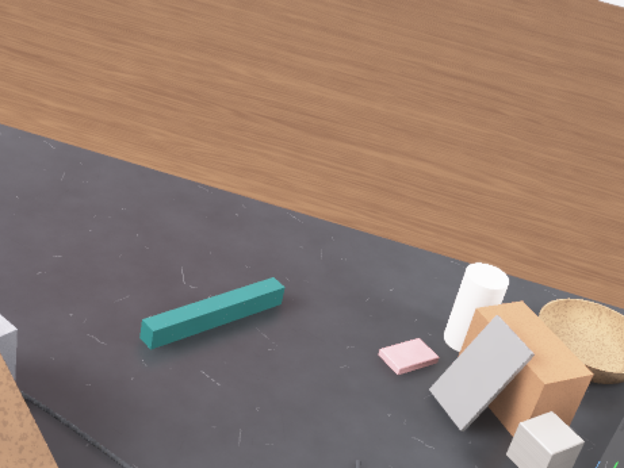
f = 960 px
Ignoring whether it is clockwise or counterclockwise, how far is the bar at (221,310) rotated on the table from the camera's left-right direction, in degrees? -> 40
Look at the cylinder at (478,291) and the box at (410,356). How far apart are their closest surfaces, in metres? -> 0.03
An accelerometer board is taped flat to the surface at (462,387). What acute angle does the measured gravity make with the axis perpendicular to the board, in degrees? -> 59
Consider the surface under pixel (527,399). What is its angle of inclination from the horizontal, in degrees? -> 90
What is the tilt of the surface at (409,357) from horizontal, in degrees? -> 2
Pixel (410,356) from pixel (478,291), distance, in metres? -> 0.09
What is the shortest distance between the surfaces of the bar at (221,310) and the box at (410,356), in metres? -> 0.11
